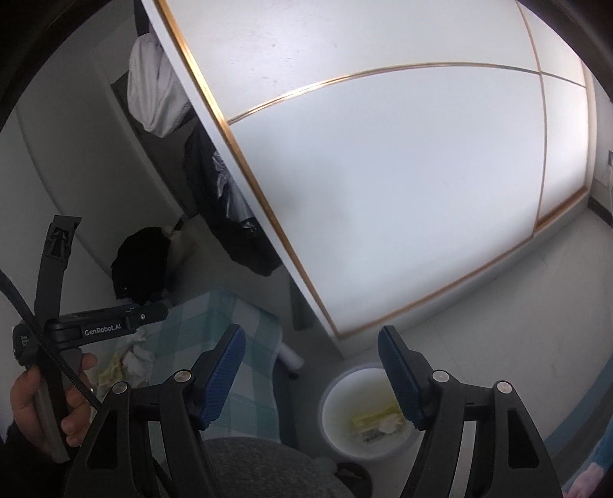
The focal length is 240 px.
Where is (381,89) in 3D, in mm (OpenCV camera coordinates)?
(103, -262, 267)

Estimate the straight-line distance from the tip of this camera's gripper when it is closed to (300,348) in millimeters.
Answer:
669

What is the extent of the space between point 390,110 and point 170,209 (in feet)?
8.791

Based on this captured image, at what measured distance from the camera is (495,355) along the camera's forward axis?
472 mm

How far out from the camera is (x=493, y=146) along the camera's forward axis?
0.345 meters

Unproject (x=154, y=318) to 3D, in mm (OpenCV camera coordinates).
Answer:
(-159, 53, 196)

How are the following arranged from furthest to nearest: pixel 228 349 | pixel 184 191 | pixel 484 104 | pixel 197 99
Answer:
pixel 184 191
pixel 484 104
pixel 197 99
pixel 228 349

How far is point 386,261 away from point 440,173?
0.690 ft

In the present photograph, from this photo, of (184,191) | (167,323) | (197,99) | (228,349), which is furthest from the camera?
(184,191)

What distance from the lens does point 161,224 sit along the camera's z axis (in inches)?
79.39

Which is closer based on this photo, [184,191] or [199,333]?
[199,333]

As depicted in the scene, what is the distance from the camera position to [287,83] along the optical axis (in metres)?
0.245

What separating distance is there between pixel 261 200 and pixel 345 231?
6.05 inches

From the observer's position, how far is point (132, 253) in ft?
3.633

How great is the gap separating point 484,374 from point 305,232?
0.580 meters

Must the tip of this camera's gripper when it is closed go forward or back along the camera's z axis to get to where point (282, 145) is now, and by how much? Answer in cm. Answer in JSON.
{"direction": "forward", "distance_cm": 17.0}

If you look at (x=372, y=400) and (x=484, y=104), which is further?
(x=372, y=400)

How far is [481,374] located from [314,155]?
0.643m

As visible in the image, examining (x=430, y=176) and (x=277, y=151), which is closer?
(x=277, y=151)

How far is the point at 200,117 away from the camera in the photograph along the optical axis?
245mm

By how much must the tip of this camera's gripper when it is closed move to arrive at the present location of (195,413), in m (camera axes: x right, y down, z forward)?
(-0.041, 0.013, -0.068)

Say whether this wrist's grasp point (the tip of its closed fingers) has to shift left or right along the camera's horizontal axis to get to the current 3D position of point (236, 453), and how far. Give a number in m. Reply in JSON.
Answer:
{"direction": "left", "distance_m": 0.058}

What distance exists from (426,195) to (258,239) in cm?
38.8

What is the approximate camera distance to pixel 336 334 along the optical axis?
0.582 meters

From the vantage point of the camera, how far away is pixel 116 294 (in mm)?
1042

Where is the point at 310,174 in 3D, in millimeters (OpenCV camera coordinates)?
(-3, -137, 335)

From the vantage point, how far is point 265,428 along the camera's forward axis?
36.0cm
